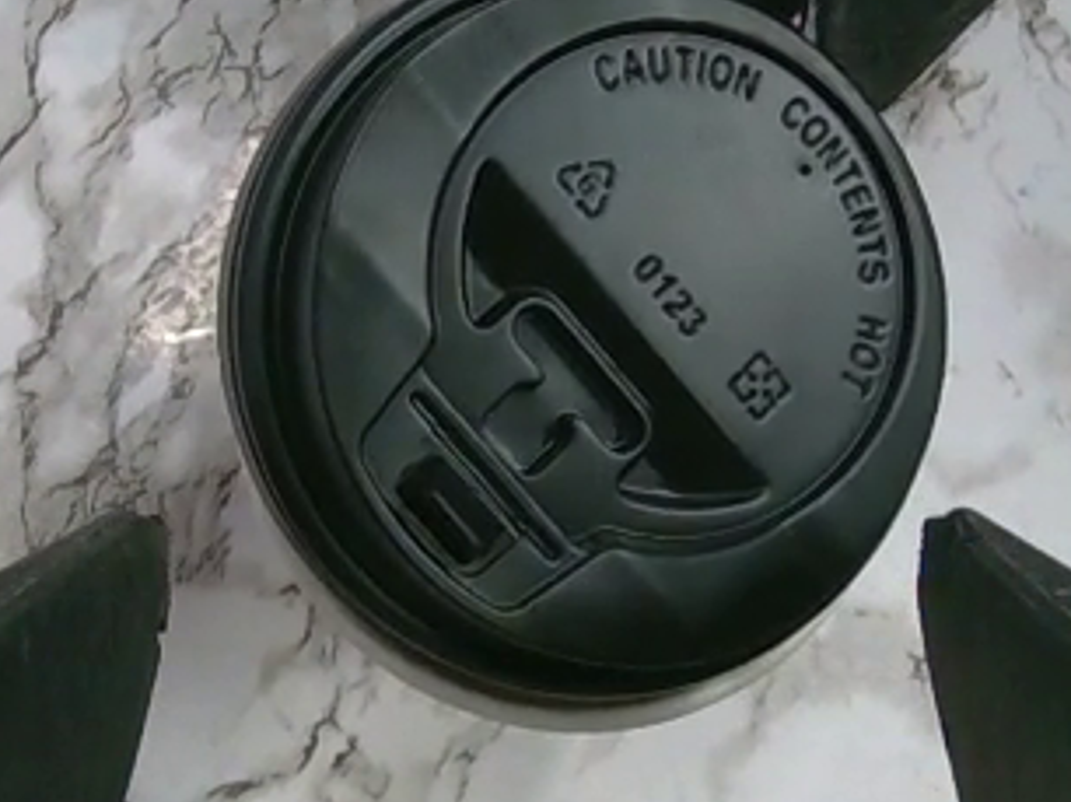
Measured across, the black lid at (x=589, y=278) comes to 8.6 centimeters.
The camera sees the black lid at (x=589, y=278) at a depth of 15.5 centimeters.
